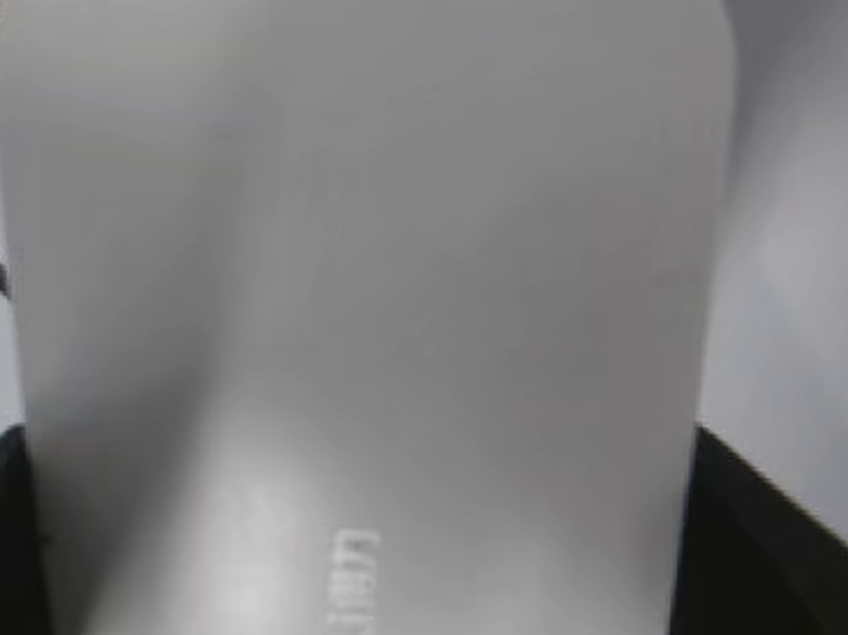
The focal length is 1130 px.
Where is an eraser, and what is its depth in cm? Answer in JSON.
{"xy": [359, 347], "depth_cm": 10.3}
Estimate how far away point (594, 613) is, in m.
0.112
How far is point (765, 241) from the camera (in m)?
0.166
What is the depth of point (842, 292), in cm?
16.7
